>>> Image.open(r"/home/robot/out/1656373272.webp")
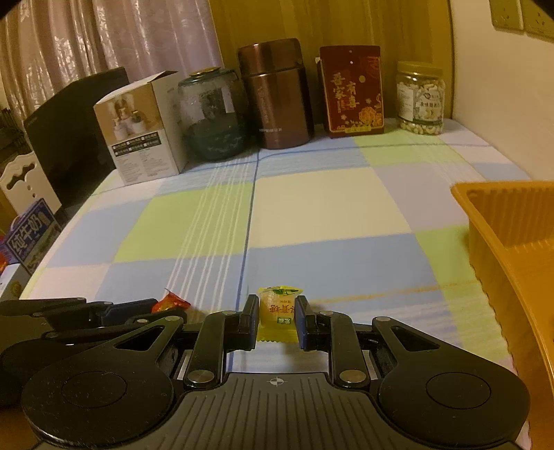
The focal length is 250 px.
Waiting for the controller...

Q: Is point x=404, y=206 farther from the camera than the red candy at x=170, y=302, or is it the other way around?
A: Point x=404, y=206
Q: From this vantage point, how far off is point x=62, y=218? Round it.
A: ~0.70 meters
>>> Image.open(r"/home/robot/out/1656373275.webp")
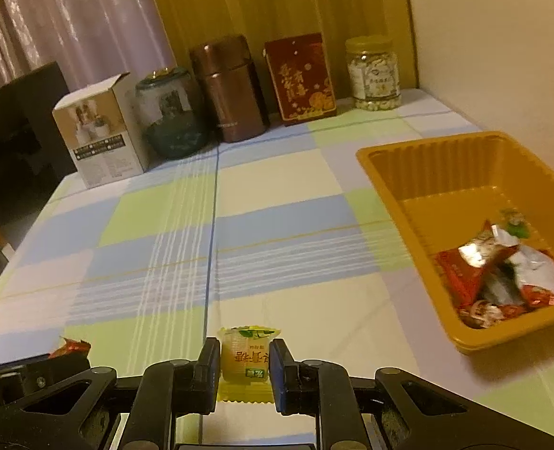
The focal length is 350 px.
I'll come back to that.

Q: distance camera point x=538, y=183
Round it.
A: ~0.32 meters
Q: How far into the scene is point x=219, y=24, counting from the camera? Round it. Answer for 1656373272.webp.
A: ~0.36 meters
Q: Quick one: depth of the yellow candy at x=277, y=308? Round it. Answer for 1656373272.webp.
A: ~0.13 meters
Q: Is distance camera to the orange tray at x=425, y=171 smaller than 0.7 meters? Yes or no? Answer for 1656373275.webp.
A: Yes
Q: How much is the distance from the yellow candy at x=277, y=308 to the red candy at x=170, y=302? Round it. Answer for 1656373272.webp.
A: ~0.11 meters
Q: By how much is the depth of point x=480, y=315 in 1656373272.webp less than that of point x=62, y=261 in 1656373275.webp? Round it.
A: 0.30 meters
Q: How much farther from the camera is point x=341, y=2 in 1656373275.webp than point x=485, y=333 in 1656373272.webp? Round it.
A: 0.47 meters
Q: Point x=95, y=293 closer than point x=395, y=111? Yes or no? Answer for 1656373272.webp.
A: Yes
